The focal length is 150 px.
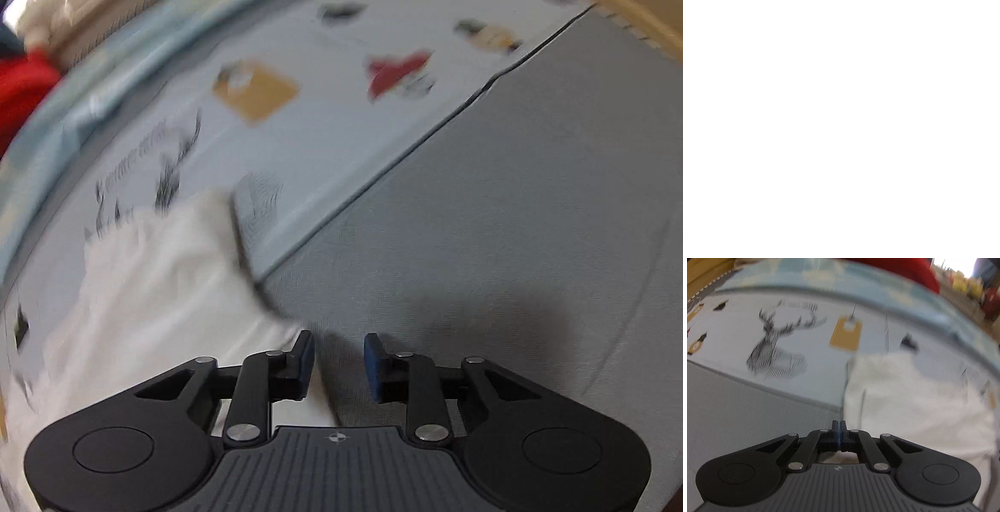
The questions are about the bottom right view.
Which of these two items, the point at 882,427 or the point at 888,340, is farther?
the point at 888,340

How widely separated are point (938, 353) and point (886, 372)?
0.225 meters

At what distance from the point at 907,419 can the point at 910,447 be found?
0.550 ft

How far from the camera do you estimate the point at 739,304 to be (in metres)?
0.312

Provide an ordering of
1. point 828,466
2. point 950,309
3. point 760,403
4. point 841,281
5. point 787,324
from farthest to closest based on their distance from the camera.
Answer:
point 950,309 → point 841,281 → point 787,324 → point 760,403 → point 828,466

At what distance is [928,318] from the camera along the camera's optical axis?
41.3 centimetres

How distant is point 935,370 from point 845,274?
465 mm

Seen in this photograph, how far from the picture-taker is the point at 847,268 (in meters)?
0.440

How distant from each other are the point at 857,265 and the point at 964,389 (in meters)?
0.595

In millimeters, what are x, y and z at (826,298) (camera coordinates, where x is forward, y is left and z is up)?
(365, 37, 264)

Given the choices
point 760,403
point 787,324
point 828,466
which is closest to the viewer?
point 828,466

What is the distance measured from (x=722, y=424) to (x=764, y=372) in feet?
0.384

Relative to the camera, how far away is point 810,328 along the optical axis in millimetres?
294

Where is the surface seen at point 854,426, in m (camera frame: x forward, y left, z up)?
(0.207, -0.022, -0.054)

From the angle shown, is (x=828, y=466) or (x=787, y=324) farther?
(x=787, y=324)

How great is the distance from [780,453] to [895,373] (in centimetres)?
25.6

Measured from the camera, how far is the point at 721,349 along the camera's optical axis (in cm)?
23.1

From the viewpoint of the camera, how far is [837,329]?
0.305 meters

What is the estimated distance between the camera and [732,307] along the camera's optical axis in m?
0.302

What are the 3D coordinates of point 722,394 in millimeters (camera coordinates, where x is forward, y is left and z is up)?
(191, 202, -9)

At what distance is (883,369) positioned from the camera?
0.891 ft

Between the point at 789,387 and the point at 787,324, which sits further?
the point at 787,324

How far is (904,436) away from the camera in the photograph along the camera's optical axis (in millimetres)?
208
